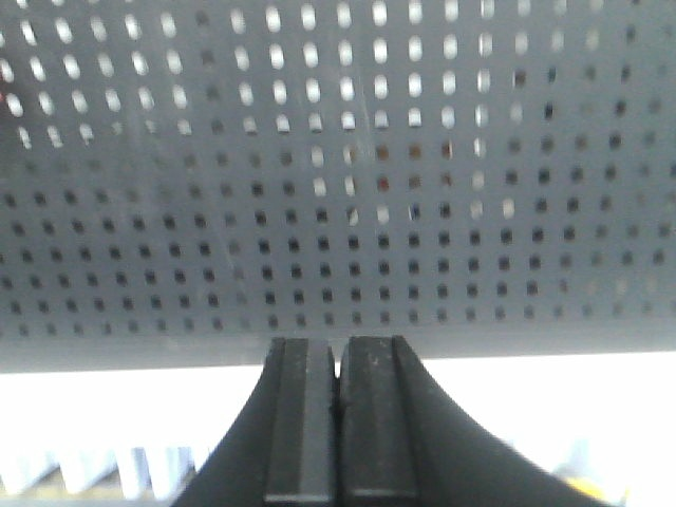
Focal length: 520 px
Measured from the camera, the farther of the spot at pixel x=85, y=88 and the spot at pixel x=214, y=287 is the spot at pixel x=214, y=287.
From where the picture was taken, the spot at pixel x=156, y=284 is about 289 millimeters away.
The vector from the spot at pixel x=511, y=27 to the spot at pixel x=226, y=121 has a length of 139 millimeters.
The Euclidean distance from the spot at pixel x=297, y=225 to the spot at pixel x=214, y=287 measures 60 millimeters.
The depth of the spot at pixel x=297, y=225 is 275 millimeters.
